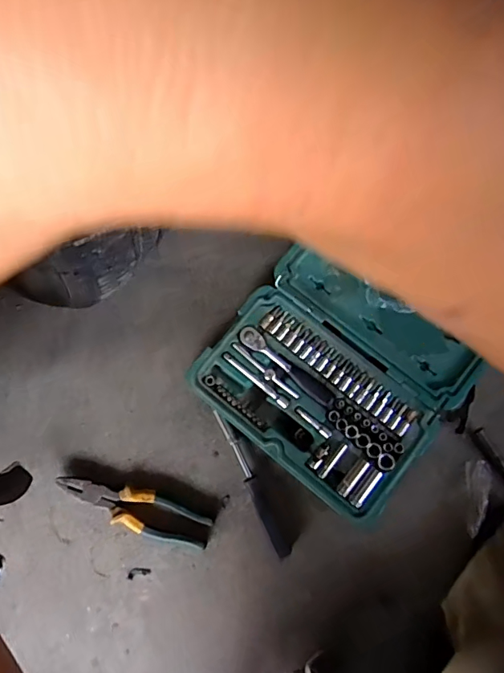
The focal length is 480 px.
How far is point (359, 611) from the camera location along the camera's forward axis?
0.58 m

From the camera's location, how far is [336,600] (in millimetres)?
581

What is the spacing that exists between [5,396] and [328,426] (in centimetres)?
42.3

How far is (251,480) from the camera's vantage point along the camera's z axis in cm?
59.7

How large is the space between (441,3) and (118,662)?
107.1cm

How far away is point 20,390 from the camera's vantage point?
634 millimetres

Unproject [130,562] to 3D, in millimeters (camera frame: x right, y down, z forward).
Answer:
(-148, 276, 585)

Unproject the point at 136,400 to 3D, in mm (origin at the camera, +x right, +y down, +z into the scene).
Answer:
(-151, 84, 629)

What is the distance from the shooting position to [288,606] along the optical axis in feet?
1.90

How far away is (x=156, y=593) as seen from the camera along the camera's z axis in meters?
0.58

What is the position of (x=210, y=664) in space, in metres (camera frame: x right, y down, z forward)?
(-0.049, 0.390, 0.570)

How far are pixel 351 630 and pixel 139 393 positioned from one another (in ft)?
1.27

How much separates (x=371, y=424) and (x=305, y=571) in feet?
0.65

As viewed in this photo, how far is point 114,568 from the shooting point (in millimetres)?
585

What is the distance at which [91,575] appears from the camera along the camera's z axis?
0.58 meters

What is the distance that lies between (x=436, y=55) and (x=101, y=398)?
30.19 inches

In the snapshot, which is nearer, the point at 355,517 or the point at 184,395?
the point at 355,517

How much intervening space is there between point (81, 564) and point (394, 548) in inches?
15.14

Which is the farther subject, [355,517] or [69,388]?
[69,388]

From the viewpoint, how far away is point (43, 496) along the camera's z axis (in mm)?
596
